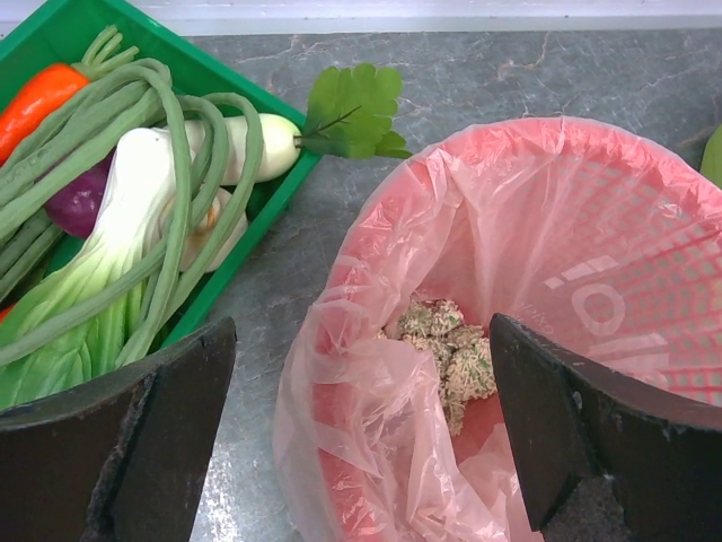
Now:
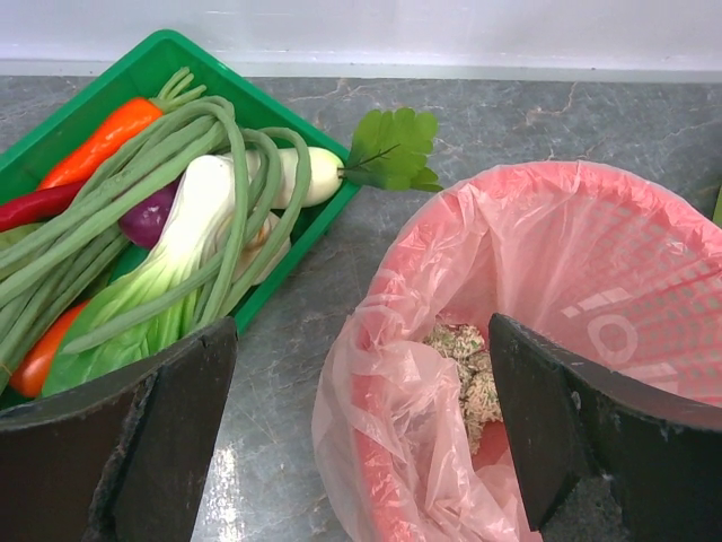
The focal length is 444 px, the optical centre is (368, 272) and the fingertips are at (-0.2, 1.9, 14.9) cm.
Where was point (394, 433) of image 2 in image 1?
[366, 443]
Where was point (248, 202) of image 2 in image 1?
[192, 180]
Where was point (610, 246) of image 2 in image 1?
[597, 211]
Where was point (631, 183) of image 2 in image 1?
[621, 140]
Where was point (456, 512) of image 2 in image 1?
[440, 520]
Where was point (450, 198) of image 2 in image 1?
[418, 166]
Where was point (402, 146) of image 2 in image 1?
[363, 108]
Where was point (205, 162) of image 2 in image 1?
[138, 135]
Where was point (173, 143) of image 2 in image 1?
[97, 116]
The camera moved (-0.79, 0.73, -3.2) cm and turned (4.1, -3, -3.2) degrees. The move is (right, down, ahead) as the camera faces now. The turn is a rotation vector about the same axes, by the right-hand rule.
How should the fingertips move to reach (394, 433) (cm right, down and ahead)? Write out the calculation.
Same point in image 1: (366, 443)
Lens distortion: small
Without the rotation = (366, 443) rotated by (-4.1, 3, 3.2) degrees = (379, 481)
Parallax in y = 481 - 433 = 48 px
Pixels from centre = 481 - 272 = 209 px
Depth = (focal length · move down - pixels from centre · move ahead) / parallax = (444 · 0.73 - 209 · (-3.2)) / 48 = (324.12 - (-668.8)) / 48 = 992.92 / 48 = 20.7 cm
Right of the camera = (x - centre x) · depth / focal length = (394 - 368) · 20.7 / 444 = 1.2 cm
Down from the camera = (y - centre y) · depth / focal length = (433 - 272) · 20.7 / 444 = 7.5 cm
Offset = (right, down, depth) - fingertips = (1.2, 7.5, 20.7) - (-0.2, 1.9, 14.9) = (1.4, 5.6, 5.8) cm
Between the fingers? no
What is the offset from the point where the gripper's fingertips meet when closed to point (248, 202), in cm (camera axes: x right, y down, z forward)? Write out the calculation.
Same point in image 1: (192, 180)
Lens distortion: small
Without the rotation = (192, 180) rotated by (-4.1, 3, 3.2) degrees = (225, 205)
Parallax in x = 225 - 248 = -23 px
Pixels from centre = 225 - 368 = -143 px
Depth = (focal length · move right - pixels from centre · move ahead) / parallax = (444 · (-0.79) - (-143) · (-3.2)) / (-23) = (-350.76 - 457.6) / (-23) = -808.36 / (-23) = 35.1 cm
Right of the camera = (x - centre x) · depth / focal length = (248 - 368) · 35.1 / 444 = -9.5 cm
Down from the camera = (y - centre y) · depth / focal length = (202 - 272) · 35.1 / 444 = -5.5 cm
Offset = (right, down, depth) - fingertips = (-9.5, -5.5, 35.1) - (-0.2, 1.9, 14.9) = (-9.3, -7.4, 20.2) cm
Between the fingers? no
